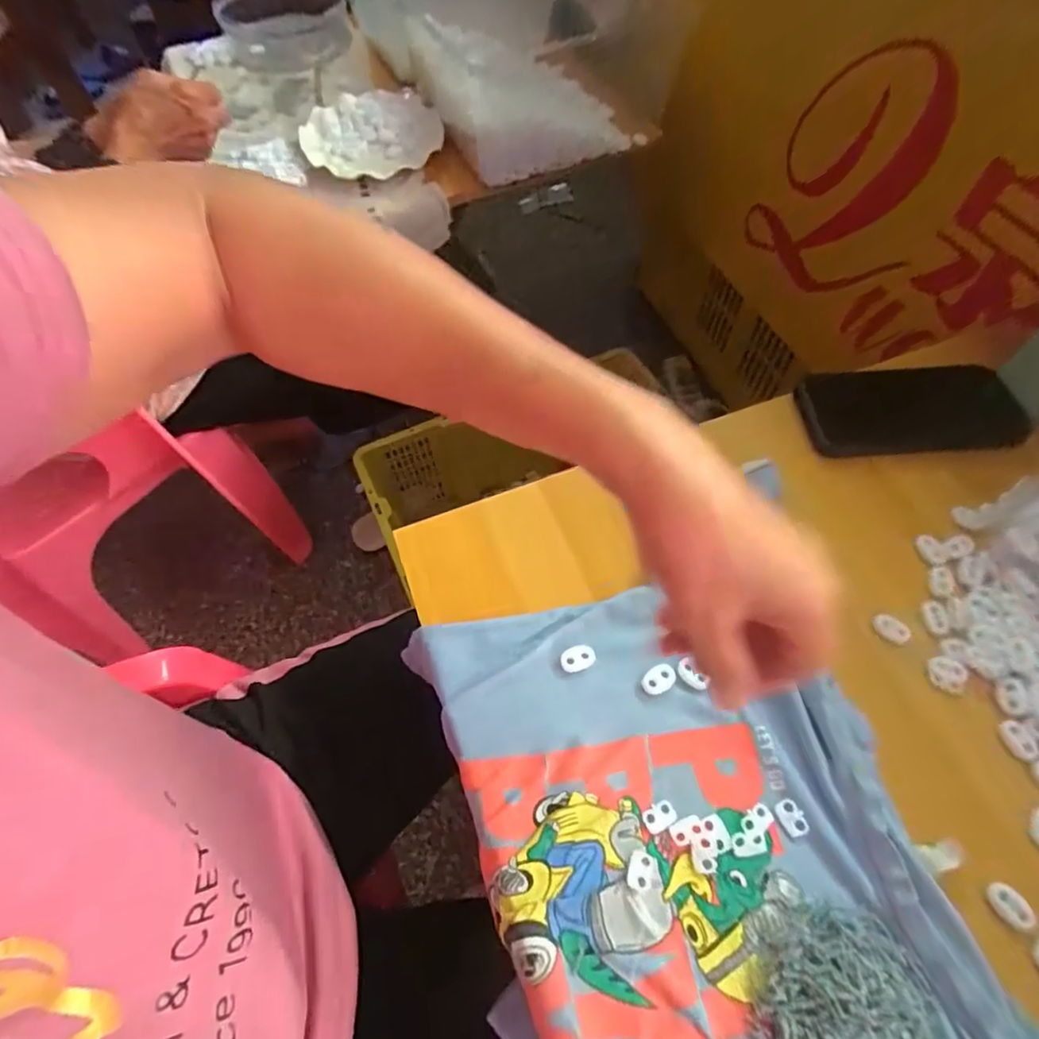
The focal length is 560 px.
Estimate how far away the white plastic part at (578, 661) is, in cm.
36.6
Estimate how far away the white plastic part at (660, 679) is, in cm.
35.9
